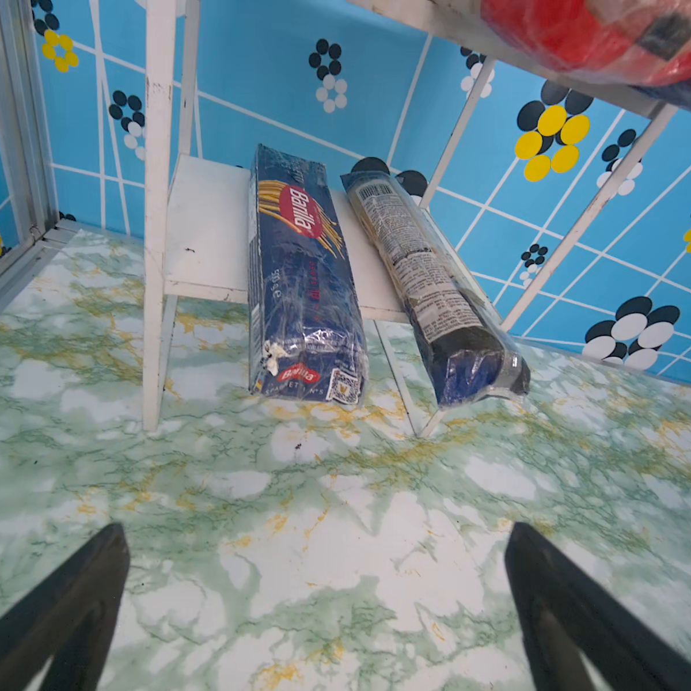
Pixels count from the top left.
Advance the TCP 0.1 m along its approach direction: would it remain short of the dark blue Barilla box at (300, 269)? Yes
Operator question: how far should I jog the arm left/right and up/down to center on the dark blue Barilla box at (300, 269)? Give it in metres. Left 0.006 m, then up 0.011 m
